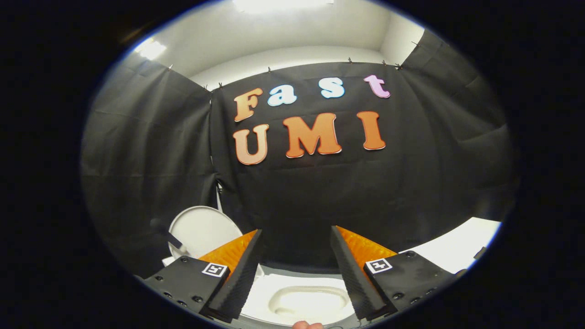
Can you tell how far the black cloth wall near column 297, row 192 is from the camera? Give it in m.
About 1.070 metres from the camera.
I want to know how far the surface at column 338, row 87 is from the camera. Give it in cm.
It's roughly 98.1 centimetres from the lens.
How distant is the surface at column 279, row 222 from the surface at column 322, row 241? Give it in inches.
The distance is about 15.0 inches.
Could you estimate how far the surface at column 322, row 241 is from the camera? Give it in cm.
Roughly 103.0 centimetres.
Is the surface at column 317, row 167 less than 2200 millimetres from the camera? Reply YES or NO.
YES.
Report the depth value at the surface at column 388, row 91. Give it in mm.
It's 880 millimetres away.
